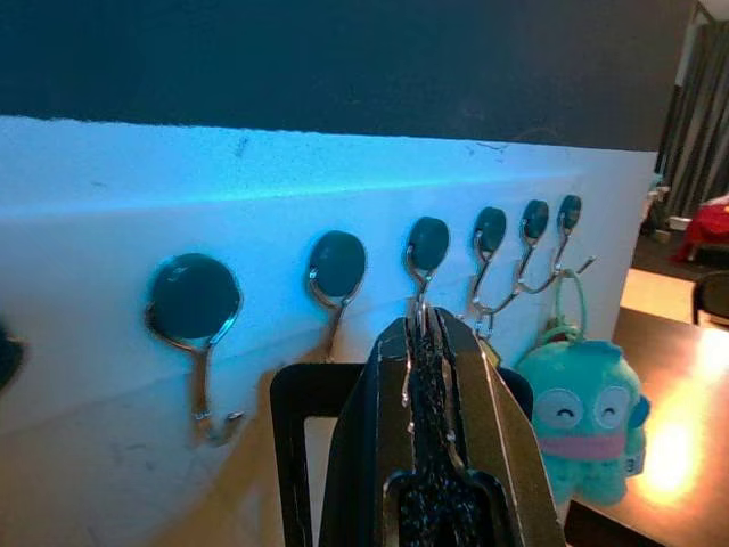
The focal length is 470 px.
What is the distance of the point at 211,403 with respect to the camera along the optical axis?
0.363ft

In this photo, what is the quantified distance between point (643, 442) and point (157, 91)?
273mm

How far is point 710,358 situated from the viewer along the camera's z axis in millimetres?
774

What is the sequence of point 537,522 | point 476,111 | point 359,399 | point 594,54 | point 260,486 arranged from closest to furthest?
point 537,522, point 359,399, point 260,486, point 476,111, point 594,54

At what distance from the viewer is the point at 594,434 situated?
0.23 metres

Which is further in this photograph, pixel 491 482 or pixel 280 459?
pixel 280 459

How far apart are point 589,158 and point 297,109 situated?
7.36 inches

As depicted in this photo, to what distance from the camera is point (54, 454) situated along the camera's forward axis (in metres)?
0.09

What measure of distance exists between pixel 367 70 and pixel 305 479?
0.344ft

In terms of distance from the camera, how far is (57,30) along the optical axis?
0.246ft

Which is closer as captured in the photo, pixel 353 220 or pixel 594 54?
pixel 353 220

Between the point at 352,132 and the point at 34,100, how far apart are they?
0.07 metres

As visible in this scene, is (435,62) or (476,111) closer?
(435,62)

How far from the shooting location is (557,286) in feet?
0.83

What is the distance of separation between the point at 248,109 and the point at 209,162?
1.5 cm

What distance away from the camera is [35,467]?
0.286ft

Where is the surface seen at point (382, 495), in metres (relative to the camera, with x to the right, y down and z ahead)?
(0.002, 0.030, 0.062)

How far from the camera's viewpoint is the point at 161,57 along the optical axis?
8.7 centimetres

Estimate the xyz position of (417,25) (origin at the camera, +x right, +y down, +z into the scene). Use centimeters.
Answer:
(1.4, -7.2, 13.3)

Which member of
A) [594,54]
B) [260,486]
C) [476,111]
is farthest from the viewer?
[594,54]

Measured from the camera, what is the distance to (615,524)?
425mm

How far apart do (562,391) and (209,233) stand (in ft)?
0.63

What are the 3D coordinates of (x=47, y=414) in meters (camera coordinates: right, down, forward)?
(-0.060, 0.026, 0.086)
